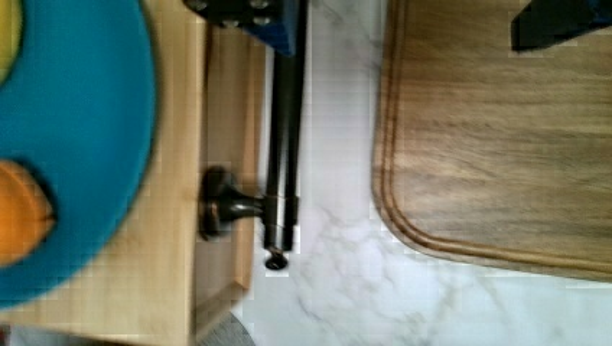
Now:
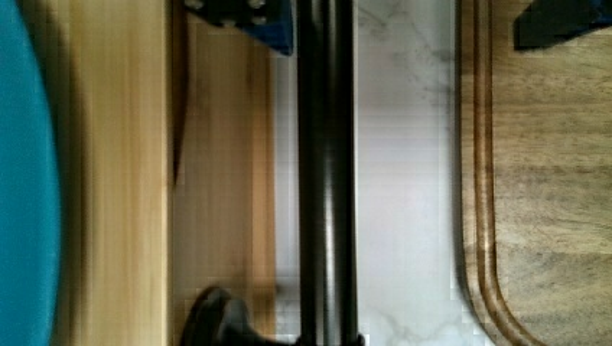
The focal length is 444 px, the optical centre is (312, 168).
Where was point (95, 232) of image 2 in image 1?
[163, 118]
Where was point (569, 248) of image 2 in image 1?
[437, 172]
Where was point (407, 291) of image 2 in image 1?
[339, 196]
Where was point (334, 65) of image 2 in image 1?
[295, 44]
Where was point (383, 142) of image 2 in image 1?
[332, 98]
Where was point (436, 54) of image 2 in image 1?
[372, 42]
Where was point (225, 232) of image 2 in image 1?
[226, 140]
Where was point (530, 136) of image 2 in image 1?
[421, 100]
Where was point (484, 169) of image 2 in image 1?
[391, 119]
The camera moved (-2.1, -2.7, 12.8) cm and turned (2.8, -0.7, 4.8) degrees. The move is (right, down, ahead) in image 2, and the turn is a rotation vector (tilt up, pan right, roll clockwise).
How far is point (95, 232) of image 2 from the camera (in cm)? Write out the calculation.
In image 1: (163, 118)
Lens distortion: small
Corrected for the turn = (163, 118) rotated by (-2.8, 0.7, -4.8) degrees = (167, 152)
Parallax in y = 152 - 232 = -80 px
Pixels from centre = 152 - 168 = -16 px
Depth = (focal length * move down - pixels from centre * move ahead) / parallax = (444 * (-2.7) - (-16) * 12.8) / (-80) = (-1198.8 - (-204.8)) / (-80) = -994 / (-80) = 12.4 cm
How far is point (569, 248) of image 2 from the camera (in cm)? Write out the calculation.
In image 1: (437, 172)
Lens distortion: small
Corrected for the turn = (437, 172) rotated by (-2.8, 0.7, -4.8) degrees = (444, 183)
Parallax in x = 444 - 569 = -125 px
Pixels from centre = 444 - 312 = 132 px
Depth = (focal length * move right - pixels from centre * move ahead) / parallax = (444 * (-2.1) - 132 * 12.8) / (-125) = (-932.4 - 1689.6) / (-125) = -2622 / (-125) = 21.0 cm
